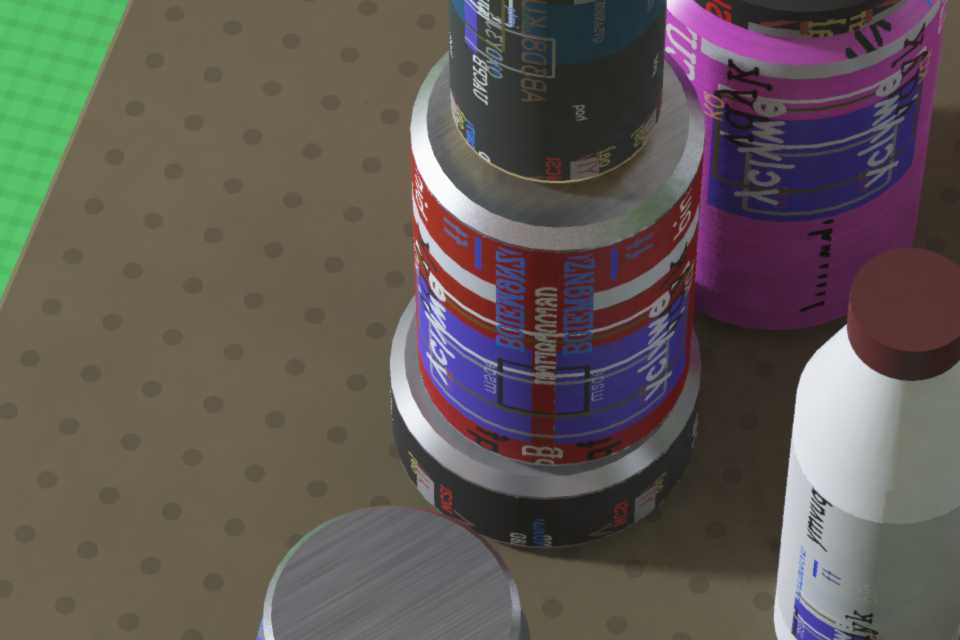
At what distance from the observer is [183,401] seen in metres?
1.202

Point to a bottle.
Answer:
(878, 465)

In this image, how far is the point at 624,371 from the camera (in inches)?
43.80

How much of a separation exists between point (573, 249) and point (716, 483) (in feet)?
0.486

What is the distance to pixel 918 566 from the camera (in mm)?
1090

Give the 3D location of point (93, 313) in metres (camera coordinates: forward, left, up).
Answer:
(1.218, 0.110, 0.002)

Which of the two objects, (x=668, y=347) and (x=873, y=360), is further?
(x=668, y=347)

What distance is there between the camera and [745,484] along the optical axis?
1186mm

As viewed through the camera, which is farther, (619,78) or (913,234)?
(913,234)

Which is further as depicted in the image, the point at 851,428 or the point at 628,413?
the point at 628,413

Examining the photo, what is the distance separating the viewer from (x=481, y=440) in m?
1.143

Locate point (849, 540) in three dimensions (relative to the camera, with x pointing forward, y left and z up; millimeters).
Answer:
(1082, -93, -56)

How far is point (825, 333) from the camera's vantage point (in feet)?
3.979

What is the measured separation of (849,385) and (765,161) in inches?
4.31

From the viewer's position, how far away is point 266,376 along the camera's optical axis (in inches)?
47.48

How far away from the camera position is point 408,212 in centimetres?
123.7

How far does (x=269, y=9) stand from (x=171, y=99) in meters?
0.043

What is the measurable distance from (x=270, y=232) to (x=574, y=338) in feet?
0.548
